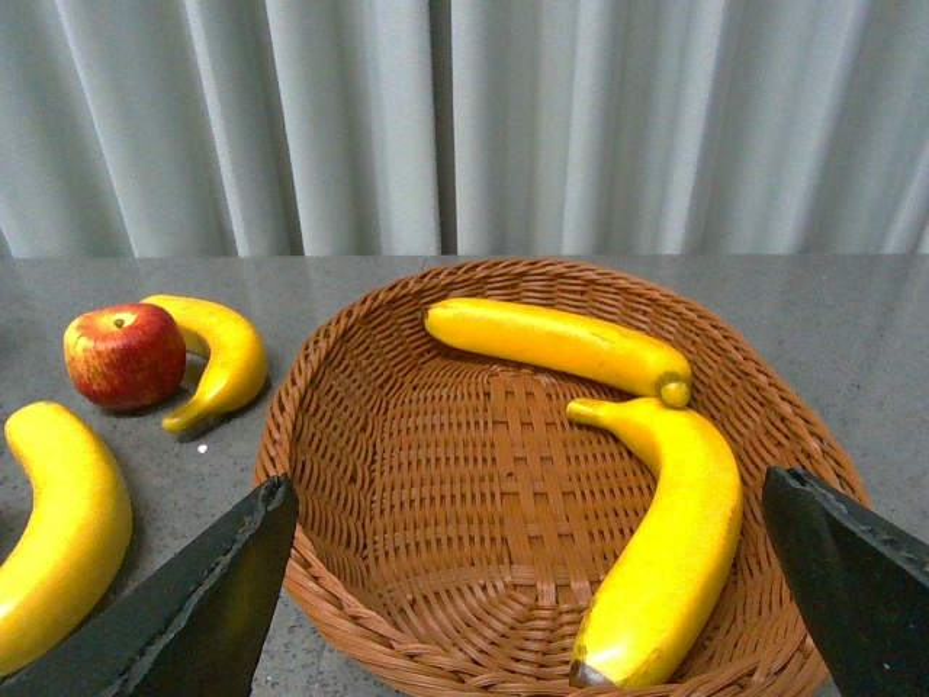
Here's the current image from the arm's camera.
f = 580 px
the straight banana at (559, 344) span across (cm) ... 3.9
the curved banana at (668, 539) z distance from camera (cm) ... 22.8
